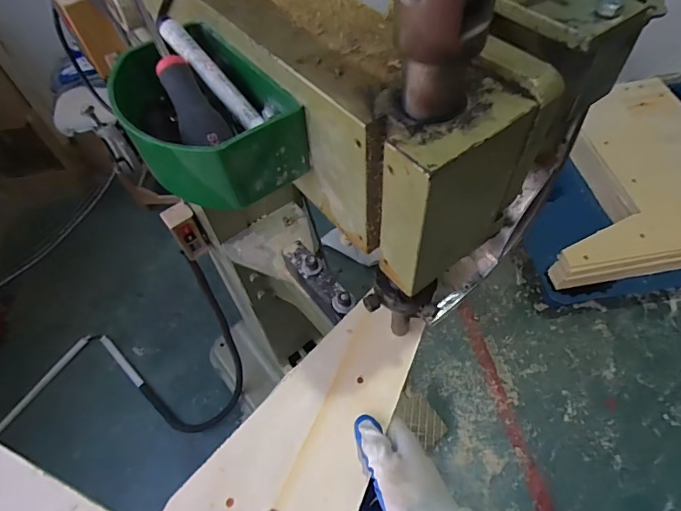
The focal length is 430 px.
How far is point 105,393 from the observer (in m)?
1.485

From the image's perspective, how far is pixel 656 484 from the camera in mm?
1252

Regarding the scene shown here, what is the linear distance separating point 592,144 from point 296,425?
1.665 m

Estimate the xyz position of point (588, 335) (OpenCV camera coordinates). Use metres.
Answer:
(0.862, 0.278, 1.503)

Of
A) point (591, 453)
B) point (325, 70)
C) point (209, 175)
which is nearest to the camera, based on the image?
point (325, 70)

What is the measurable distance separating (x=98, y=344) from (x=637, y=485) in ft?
5.890

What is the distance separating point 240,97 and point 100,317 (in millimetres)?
1646

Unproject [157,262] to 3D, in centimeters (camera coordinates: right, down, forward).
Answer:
(-71.5, 2.8, 168.4)

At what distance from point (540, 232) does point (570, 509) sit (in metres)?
0.856

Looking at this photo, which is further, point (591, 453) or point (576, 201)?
point (576, 201)

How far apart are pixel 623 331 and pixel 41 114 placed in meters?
2.373

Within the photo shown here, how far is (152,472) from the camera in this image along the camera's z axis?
133.8cm

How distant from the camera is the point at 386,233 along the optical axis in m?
0.274

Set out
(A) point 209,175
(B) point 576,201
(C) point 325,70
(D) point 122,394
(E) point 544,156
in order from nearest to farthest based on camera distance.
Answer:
(C) point 325,70, (A) point 209,175, (E) point 544,156, (D) point 122,394, (B) point 576,201

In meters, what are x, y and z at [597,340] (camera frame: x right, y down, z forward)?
(0.886, 0.294, 1.491)

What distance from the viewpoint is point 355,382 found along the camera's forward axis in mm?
447

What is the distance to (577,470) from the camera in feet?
4.214

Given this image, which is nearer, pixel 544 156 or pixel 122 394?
pixel 544 156

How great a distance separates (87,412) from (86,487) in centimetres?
24.5

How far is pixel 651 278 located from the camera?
146.0cm

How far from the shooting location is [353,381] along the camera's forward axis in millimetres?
448

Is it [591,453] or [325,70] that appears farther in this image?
[591,453]

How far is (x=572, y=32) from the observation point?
23.2cm
